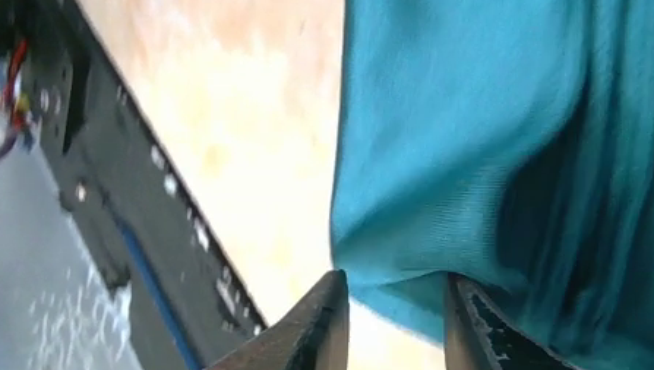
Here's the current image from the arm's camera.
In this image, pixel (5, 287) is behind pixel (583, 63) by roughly 18.9 in.
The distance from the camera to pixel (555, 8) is 4.8 in.
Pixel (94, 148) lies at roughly 14.4 in from the camera.
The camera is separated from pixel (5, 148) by 18.8 in.
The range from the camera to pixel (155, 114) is 12.0 in.
